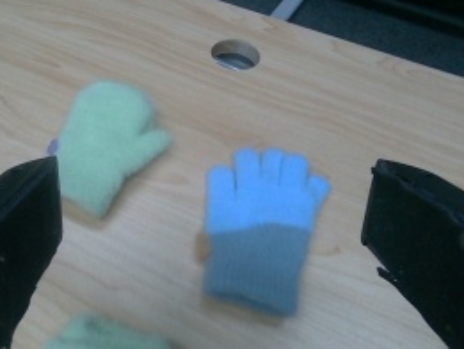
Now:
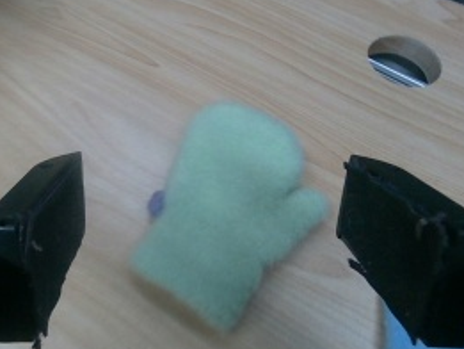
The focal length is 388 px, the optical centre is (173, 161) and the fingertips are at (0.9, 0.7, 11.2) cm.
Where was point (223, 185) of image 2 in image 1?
[97, 129]
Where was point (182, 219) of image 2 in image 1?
[69, 152]
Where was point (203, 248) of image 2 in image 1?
[83, 167]
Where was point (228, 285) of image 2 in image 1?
[97, 185]
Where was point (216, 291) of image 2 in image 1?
[89, 189]
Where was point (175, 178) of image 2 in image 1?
[65, 129]
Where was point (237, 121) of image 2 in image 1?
[107, 90]
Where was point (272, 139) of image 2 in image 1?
[131, 99]
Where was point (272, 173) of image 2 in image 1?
[130, 119]
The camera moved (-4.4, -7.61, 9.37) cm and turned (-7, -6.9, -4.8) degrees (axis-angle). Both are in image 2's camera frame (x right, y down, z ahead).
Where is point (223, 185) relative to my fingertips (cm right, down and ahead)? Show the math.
In image 1: (97, 129)
Lens distortion: small
Corrected for the turn = (97, 129) rotated by (7, 6.9, 4.8) degrees = (149, 77)
Parallax in y = 77 - 185 = -108 px
Pixels from centre = 77 - 161 = -84 px
Depth = (focal length * move down - pixels from centre * move ahead) / parallax = (388 * (-7.61) - (-84) * 9.37) / (-108) = (-2952.68 - (-787.08)) / (-108) = -2165.6 / (-108) = 20.1 cm
Right of the camera = (x - centre x) * depth / focal length = (223 - 173) * 20.1 / 388 = 2.6 cm
Down from the camera = (y - centre y) * depth / focal length = (185 - 161) * 20.1 / 388 = 1.2 cm
From the fingertips = (right, down, depth) - fingertips = (2.6, 1.2, 20.1) - (0.9, 0.7, 11.2) = (1.7, 0.5, 8.9) cm
Would closing now pinch that exact spot? no
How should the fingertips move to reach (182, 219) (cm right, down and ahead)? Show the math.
In image 1: (69, 152)
Lens distortion: small
Corrected for the turn = (69, 152) rotated by (7, 6.9, 4.8) degrees = (120, 98)
Parallax in y = 98 - 219 = -121 px
Pixels from centre = 98 - 161 = -63 px
Depth = (focal length * move down - pixels from centre * move ahead) / parallax = (388 * (-7.61) - (-63) * 9.37) / (-121) = (-2952.68 - (-590.31)) / (-121) = -2362.37 / (-121) = 19.5 cm
Right of the camera = (x - centre x) * depth / focal length = (182 - 173) * 19.5 / 388 = 0.5 cm
Down from the camera = (y - centre y) * depth / focal length = (219 - 161) * 19.5 / 388 = 2.9 cm
From the fingertips = (right, down, depth) - fingertips = (0.5, 2.9, 19.5) - (0.9, 0.7, 11.2) = (-0.4, 2.2, 8.3) cm
Would closing now pinch that exact spot? no
